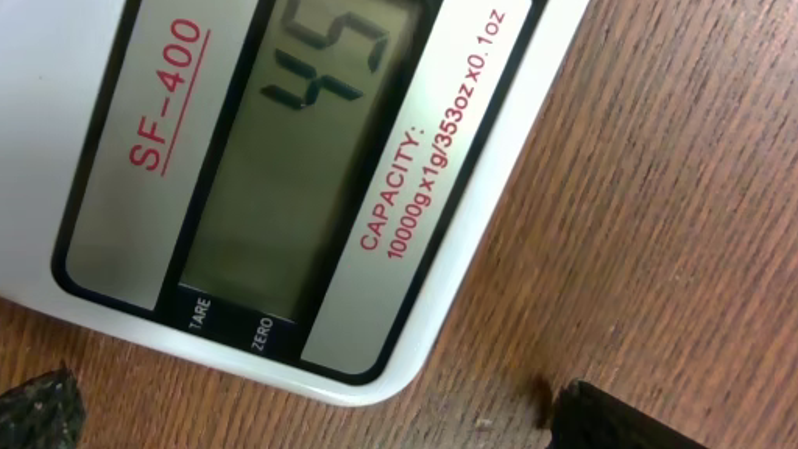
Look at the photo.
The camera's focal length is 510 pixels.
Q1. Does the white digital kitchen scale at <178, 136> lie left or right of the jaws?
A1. left

